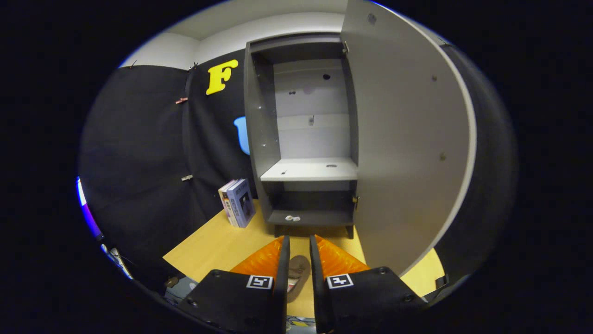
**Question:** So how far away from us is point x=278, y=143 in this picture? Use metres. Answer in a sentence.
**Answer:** It's roughly 0.720 meters from the lens.

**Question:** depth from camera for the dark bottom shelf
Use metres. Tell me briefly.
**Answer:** Estimated at 0.577 meters.

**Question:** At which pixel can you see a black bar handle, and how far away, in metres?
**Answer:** The camera can't see the black bar handle from here.

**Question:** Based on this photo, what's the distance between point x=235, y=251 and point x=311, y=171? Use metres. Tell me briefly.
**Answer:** ~0.506 meters

